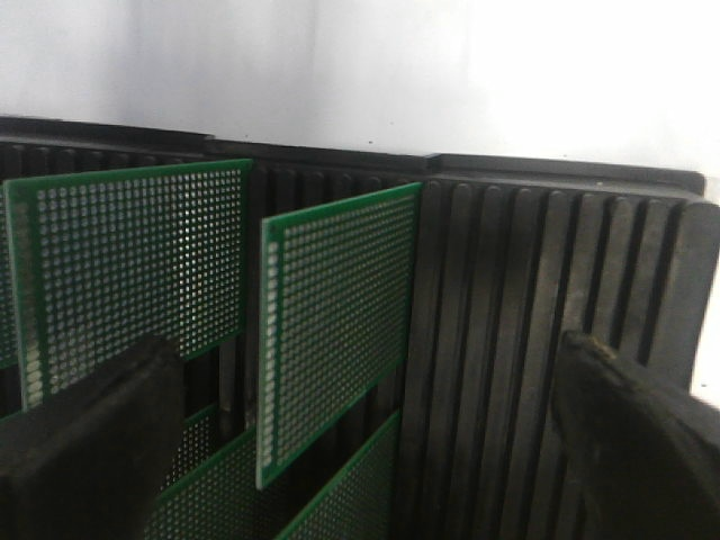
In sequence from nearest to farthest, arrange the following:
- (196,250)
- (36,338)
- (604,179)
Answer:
(36,338) < (196,250) < (604,179)

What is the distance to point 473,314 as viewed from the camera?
0.586ft

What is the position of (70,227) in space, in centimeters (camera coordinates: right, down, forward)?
(-6.6, -0.4, 12.7)

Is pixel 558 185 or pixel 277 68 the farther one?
pixel 277 68

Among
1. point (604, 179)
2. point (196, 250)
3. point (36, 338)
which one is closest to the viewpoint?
point (36, 338)

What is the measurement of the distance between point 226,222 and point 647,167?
0.146 metres

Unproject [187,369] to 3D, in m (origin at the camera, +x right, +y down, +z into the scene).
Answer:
(-0.061, 0.044, 0.196)

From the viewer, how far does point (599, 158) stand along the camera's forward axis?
0.197m

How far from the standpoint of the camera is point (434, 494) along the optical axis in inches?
7.63

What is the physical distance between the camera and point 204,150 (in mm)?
205

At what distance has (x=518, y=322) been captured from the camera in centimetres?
17.8

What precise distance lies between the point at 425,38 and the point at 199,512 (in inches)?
6.75

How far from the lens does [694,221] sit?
0.162m

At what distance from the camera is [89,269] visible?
0.435 ft

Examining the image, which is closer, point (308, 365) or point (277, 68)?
point (308, 365)

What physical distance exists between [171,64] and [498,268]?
0.145 metres

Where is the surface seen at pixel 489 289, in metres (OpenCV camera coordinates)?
(0.041, 0.014, 0.176)

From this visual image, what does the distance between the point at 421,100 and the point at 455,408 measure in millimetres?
110

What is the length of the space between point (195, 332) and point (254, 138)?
0.081 m

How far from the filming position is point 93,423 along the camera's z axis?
7.6 centimetres

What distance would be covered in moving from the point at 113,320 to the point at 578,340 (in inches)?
4.35

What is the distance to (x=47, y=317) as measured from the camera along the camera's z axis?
0.125m

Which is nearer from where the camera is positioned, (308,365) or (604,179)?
(308,365)
